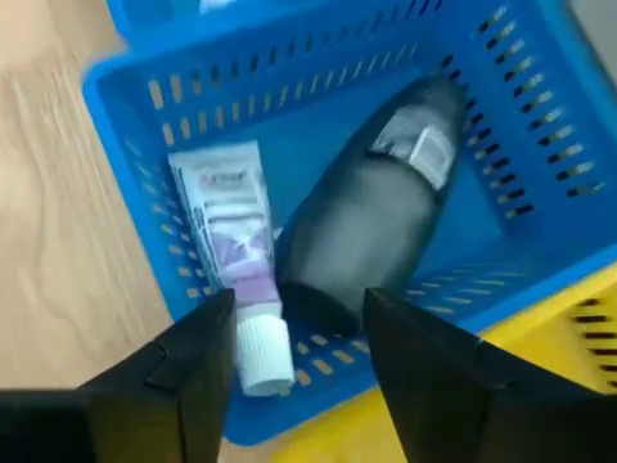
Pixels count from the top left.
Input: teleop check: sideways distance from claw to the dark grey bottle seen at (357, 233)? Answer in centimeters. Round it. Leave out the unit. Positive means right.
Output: 2
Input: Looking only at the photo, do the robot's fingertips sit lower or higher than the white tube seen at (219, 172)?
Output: Lower.
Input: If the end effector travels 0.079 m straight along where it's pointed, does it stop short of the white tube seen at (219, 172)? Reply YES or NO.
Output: NO.
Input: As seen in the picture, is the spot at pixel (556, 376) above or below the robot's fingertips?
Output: Below.
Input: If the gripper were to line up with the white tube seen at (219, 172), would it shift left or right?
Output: left
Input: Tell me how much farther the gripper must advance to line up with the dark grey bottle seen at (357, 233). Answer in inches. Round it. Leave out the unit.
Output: 1
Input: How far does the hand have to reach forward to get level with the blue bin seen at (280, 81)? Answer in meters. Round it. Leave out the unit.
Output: 0.07
